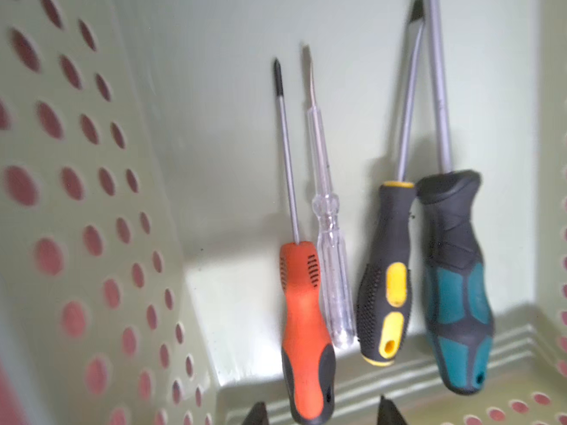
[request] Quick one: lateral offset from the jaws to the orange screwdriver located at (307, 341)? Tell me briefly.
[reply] Estimate: 0.9cm left.
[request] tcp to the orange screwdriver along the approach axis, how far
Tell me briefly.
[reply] About 3.9cm along the axis.
